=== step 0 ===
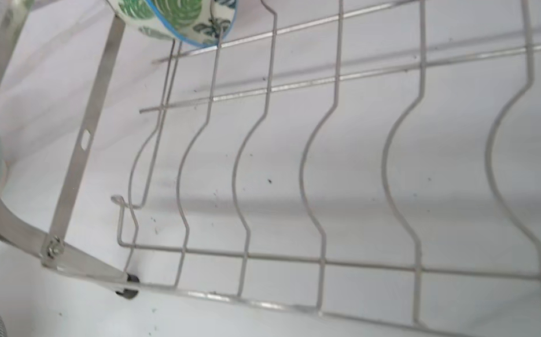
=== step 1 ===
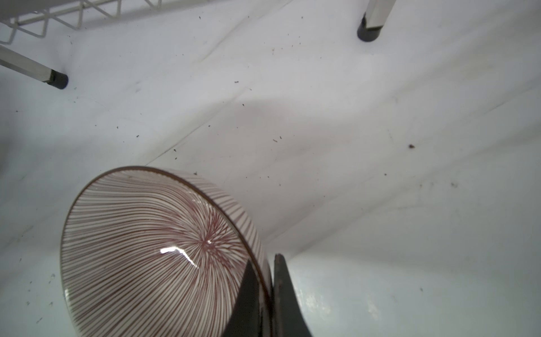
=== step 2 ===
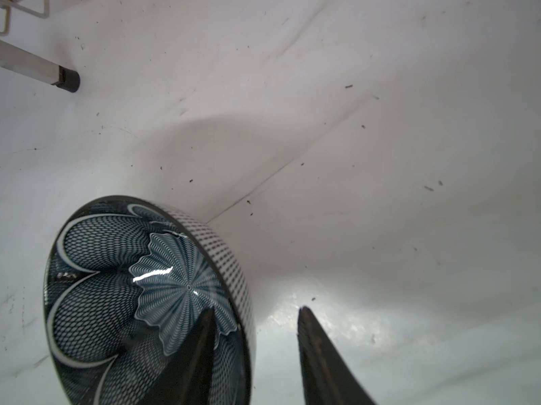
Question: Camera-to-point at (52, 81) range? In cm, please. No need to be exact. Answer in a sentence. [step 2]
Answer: The point at (52, 81) lies at roughly 15 cm from the camera.

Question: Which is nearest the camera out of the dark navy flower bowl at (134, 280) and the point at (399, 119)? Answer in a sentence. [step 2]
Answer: Of the dark navy flower bowl at (134, 280) and the point at (399, 119), the camera is closer to the point at (399, 119).

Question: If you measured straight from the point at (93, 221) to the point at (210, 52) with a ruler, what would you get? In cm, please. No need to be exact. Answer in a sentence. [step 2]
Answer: In the real scene, the point at (93, 221) and the point at (210, 52) are separated by 11 cm, point to point.

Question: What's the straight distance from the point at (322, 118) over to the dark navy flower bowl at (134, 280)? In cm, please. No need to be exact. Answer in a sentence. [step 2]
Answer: A string stretched from the point at (322, 118) to the dark navy flower bowl at (134, 280) would measure 14 cm.

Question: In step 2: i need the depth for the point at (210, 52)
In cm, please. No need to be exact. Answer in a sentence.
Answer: The distance from the camera to the point at (210, 52) comes out to 13 cm.

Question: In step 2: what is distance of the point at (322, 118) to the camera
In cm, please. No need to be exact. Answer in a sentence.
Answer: Along the camera's viewing axis, the point at (322, 118) is 12 cm out.

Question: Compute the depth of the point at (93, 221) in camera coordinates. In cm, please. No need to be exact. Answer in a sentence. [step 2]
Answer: The distance from the camera to the point at (93, 221) is 10 cm.

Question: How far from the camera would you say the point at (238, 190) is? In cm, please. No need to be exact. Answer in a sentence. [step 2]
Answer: The point at (238, 190) lies at roughly 14 cm from the camera.

